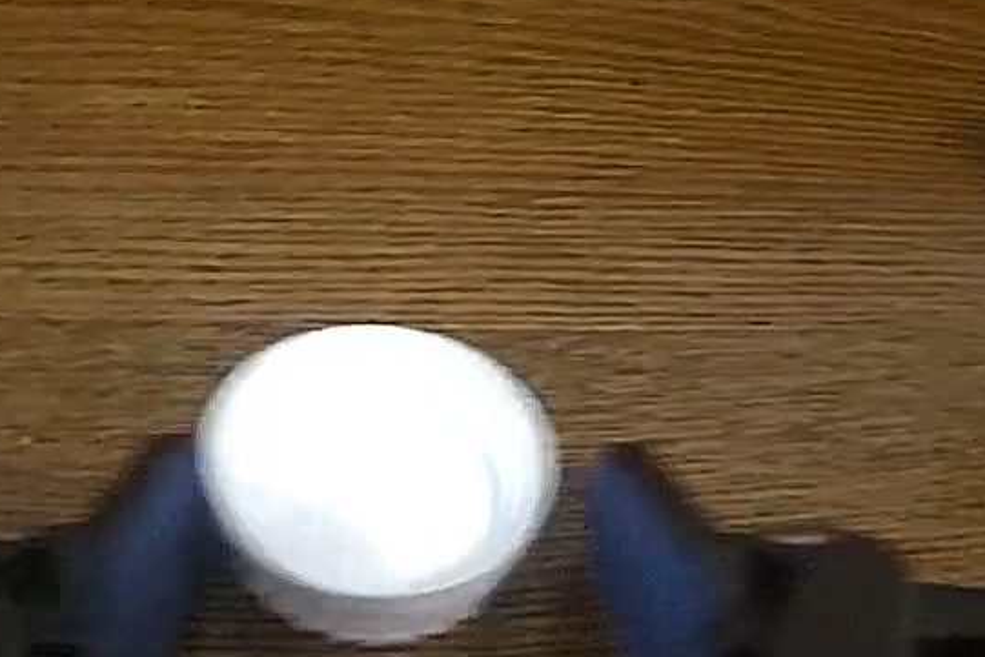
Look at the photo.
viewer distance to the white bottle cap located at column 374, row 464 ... 6 inches
